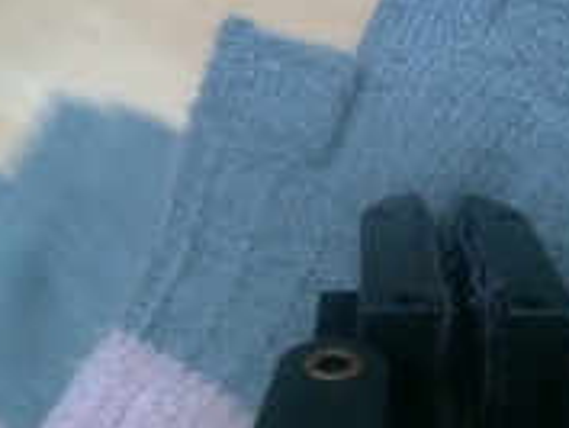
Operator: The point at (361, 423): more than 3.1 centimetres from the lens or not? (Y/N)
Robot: Y
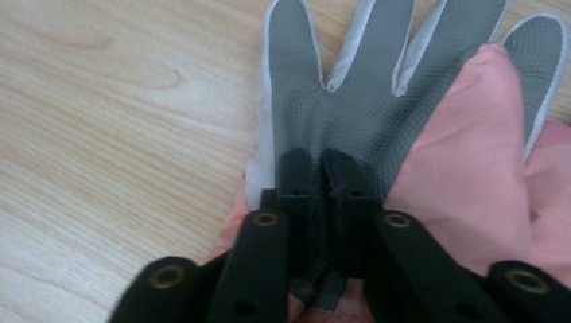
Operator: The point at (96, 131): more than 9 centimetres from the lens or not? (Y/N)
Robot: Y
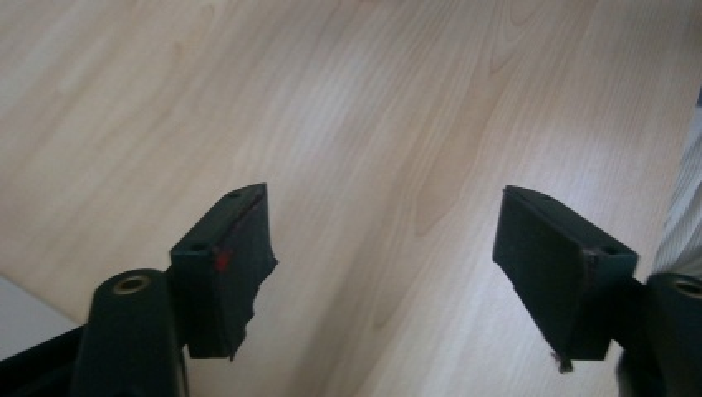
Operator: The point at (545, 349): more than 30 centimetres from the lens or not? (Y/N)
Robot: N
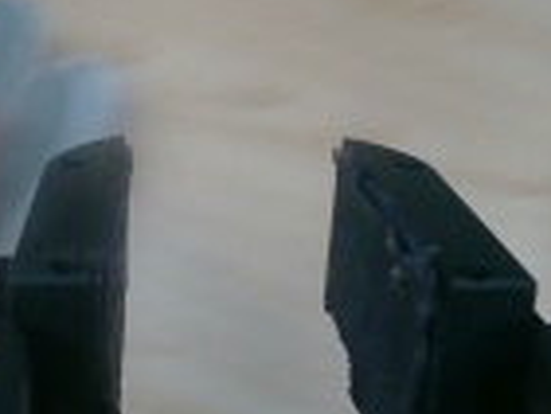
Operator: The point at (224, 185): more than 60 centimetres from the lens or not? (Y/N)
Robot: N
